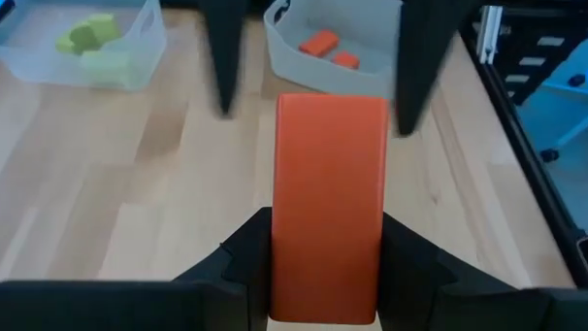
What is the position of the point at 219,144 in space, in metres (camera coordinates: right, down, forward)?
(-0.092, -0.026, 0.389)

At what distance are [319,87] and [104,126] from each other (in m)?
0.285

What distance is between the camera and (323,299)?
8.8cm

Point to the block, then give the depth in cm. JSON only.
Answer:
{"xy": [330, 193], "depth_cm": 8.7}

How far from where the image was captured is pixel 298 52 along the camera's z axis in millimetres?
395

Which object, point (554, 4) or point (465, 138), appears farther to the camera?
point (554, 4)

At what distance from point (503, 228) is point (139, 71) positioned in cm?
48.8

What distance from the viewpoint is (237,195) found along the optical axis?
35.1 centimetres

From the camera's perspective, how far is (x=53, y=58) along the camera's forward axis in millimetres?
392

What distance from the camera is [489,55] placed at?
0.491m

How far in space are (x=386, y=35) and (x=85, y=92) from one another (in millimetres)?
428

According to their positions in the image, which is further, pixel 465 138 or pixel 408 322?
pixel 465 138

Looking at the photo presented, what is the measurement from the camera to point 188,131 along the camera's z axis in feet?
1.303

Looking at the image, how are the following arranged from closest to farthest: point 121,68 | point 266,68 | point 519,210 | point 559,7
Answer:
point 519,210 < point 121,68 < point 266,68 < point 559,7

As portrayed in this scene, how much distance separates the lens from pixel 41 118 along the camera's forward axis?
1.295 ft

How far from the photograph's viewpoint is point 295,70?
42.6 cm

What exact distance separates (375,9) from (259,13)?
0.666 ft

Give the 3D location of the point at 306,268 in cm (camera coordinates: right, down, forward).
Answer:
(0.3, 2.9, 8.7)
